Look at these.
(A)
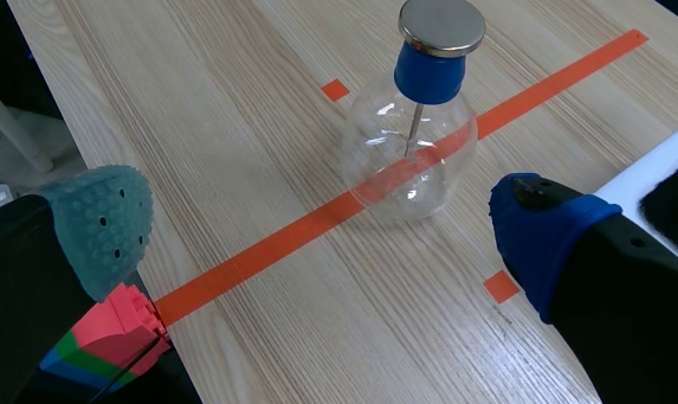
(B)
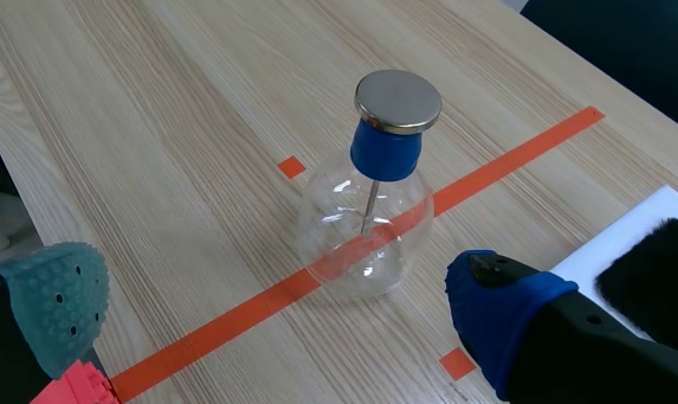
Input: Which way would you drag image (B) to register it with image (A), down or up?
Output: up
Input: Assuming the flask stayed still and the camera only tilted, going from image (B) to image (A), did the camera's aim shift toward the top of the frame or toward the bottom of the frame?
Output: toward the bottom of the frame
